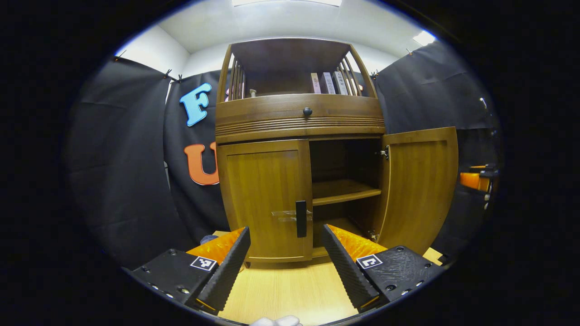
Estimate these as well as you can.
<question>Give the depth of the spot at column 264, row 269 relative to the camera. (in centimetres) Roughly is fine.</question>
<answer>47cm</answer>
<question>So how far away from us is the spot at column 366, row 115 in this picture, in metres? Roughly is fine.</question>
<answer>0.39m</answer>
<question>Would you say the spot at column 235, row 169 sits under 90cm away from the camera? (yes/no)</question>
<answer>yes</answer>
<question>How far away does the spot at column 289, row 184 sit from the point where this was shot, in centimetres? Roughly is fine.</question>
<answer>40cm</answer>
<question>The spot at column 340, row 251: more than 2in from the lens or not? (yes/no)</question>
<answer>yes</answer>
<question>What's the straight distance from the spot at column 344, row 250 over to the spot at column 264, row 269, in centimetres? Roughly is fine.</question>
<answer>59cm</answer>
